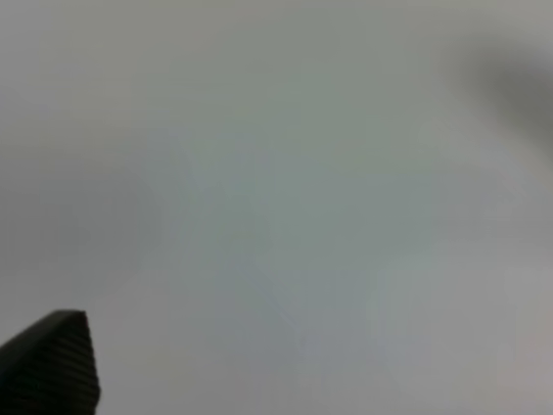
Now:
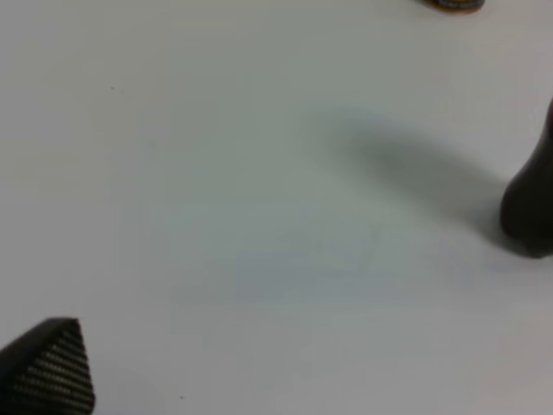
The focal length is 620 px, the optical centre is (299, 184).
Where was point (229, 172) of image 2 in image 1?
[346, 107]
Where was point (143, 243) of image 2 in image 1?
[266, 192]
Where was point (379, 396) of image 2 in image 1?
[497, 360]
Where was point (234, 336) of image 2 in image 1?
[359, 295]
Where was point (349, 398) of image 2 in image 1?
[467, 361]
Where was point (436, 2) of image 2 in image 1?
out of view
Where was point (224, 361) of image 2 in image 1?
[351, 319]
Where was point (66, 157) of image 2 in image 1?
[181, 89]
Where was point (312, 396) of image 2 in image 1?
[433, 357]
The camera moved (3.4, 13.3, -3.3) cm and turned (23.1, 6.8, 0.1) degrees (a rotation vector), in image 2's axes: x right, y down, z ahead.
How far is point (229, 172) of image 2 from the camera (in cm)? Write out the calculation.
Match in image 1: (346, 107)
Lens distortion: small
With the camera's turn undone = (346, 107) rotated by (-23.1, -6.8, -0.1) degrees = (272, 362)
Disparity in y = 362 - 172 = 190 px
Pixels from centre = 362 - 184 = 178 px
Depth = (focal length · move down - pixels from centre · move ahead) / disparity = (620 · 13.3 - 178 · (-3.3)) / 190 = (8246 - (-587.4)) / 190 = 8833.4 / 190 = 46.5 cm
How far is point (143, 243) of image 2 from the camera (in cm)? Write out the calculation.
Match in image 1: (266, 192)
Lens distortion: small
With the camera's turn undone = (266, 192) rotated by (-23.1, -6.8, -0.1) degrees = (184, 461)
Disparity in y = 461 - 243 = 218 px
Pixels from centre = 461 - 184 = 277 px
Depth = (focal length · move down - pixels from centre · move ahead) / disparity = (620 · 13.3 - 277 · (-3.3)) / 218 = (8246 - (-914.1)) / 218 = 9160.1 / 218 = 42.0 cm
